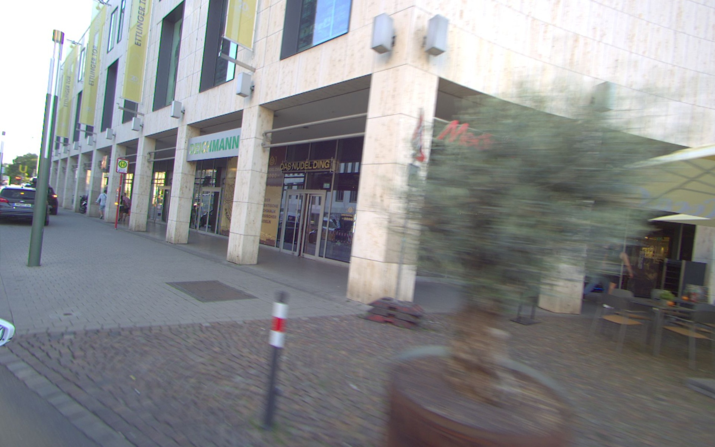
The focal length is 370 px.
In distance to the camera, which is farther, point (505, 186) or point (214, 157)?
point (214, 157)

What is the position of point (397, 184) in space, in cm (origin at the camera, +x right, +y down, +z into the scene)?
(69, -85, 659)

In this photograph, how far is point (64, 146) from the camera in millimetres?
30440

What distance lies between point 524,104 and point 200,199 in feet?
68.2

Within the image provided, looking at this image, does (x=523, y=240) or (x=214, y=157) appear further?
(x=214, y=157)

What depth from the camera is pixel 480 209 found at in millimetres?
1758

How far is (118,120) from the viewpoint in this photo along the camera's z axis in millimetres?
20440

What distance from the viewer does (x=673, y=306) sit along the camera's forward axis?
5.96 metres

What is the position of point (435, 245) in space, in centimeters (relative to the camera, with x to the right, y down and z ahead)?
(37, 6, 177)

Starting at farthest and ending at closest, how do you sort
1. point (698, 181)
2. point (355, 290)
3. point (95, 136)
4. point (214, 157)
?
point (95, 136), point (214, 157), point (355, 290), point (698, 181)

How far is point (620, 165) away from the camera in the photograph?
1.46 m

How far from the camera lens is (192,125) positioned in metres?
13.2

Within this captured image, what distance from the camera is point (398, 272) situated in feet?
21.9

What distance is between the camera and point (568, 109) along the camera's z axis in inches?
56.8

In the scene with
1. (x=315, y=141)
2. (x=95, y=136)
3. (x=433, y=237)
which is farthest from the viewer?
(x=95, y=136)

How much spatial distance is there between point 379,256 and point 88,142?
2533 centimetres

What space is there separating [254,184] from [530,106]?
9500 mm

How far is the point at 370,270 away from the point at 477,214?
203 inches

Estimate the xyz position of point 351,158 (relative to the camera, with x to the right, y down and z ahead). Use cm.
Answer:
(-33, -307, 1557)

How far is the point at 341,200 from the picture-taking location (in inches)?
1733

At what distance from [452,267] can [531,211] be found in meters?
0.43

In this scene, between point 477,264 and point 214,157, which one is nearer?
point 477,264

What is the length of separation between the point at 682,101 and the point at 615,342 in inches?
252
